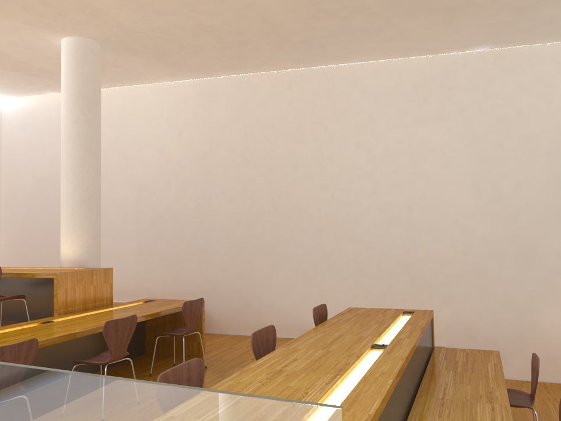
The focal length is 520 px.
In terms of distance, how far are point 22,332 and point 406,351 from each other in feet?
9.06

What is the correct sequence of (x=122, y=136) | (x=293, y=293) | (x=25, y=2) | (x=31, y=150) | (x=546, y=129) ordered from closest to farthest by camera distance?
(x=25, y=2)
(x=546, y=129)
(x=293, y=293)
(x=122, y=136)
(x=31, y=150)

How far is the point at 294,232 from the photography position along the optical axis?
21.5 ft

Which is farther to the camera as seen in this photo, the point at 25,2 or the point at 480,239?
the point at 480,239

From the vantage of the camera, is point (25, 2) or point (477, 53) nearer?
point (25, 2)

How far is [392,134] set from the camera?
6175 millimetres

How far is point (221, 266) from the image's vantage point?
6.91 metres

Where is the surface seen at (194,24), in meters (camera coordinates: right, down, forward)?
(-0.90, -1.96, 5.42)

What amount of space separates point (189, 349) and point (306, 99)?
3.35 m

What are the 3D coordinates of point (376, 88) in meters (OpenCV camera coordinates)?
(1.16, -1.47, 6.27)

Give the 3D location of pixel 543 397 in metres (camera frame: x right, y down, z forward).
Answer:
(2.52, 1.80, 4.97)

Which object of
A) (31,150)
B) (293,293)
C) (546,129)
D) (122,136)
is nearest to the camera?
(546,129)

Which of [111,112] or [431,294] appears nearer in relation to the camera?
[431,294]

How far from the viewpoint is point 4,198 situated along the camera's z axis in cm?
835

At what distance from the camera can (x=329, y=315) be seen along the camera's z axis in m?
6.36

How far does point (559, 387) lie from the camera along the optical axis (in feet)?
17.4

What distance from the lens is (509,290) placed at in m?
5.65

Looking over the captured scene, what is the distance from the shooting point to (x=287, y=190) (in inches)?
261

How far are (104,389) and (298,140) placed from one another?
5030 millimetres

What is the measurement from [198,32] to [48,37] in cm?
171

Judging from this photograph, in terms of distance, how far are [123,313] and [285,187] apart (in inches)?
108

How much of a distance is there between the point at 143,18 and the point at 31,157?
3.98 metres

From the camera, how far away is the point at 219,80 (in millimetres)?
7041
